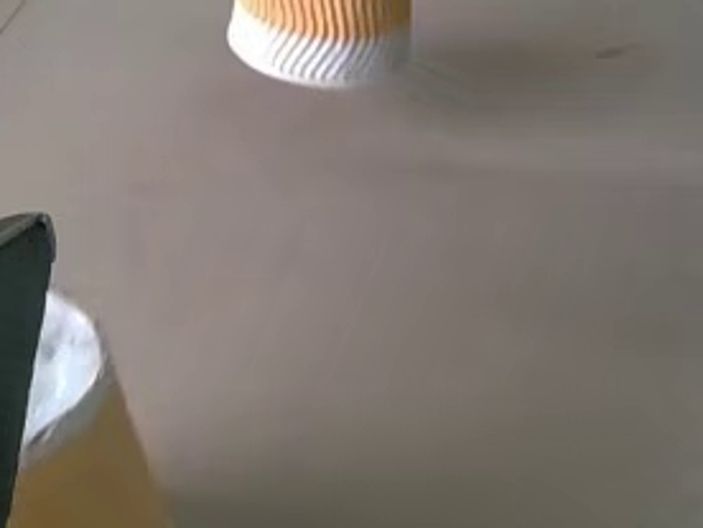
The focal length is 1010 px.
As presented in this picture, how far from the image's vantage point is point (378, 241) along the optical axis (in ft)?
1.118

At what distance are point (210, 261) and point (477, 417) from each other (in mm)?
104

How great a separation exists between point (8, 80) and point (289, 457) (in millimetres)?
231

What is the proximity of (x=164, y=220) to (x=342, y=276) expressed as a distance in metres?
0.068

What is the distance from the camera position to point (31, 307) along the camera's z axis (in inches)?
3.76

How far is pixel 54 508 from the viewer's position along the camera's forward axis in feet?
0.650

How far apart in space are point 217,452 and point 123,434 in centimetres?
6.7

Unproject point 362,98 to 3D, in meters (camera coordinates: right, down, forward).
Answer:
(0.005, -0.067, 0.403)

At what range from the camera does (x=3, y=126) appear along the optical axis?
39.3 centimetres

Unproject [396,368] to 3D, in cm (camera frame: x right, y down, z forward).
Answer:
(1.3, 3.0, 29.9)

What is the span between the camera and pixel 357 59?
37.5cm

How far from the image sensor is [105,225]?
0.347 m

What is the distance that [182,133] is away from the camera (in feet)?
1.269

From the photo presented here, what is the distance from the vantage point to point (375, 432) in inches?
11.07

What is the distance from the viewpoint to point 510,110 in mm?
397

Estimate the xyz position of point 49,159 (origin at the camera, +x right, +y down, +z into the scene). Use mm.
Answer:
(-114, -40, 376)

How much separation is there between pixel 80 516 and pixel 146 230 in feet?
0.505
